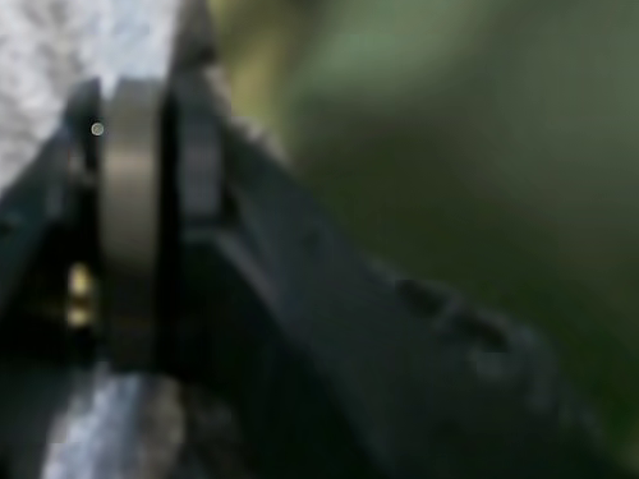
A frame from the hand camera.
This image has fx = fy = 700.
Camera-to-point (375,35) range? Answer in a sentence. Point (375,35) appears at a camera distance of 15.0 cm.
How far apart are point (12,83) and point (315,44) in real space, point to point? Answer in a sentence. From point (12,83) to point (315,44) it is 6.3 cm.
In this picture, how far from the camera is point (12,83)? Answer in a sentence. The scene depth at point (12,83) is 12.6 cm.
Point (243,45) is how far from the camera? Answer in a sentence. Looking through the camera, point (243,45) is about 14.7 cm away.
How far from the camera would you say point (547,239) is? Answer in a sentence. Seen from the camera, point (547,239) lies at a depth of 14.9 cm.
i need the depth for point (485,405)
Answer in a sentence. Point (485,405) is at a depth of 6.5 cm.
What distance is point (375,77) from the camera at? Answer in a sentence. In this image, the depth of point (375,77) is roughly 14.9 cm.
Kindly provide the distance between point (375,77) and point (375,35). Tell me briefly. Straight-line distance, point (375,77) to point (375,35): 0.9 cm.
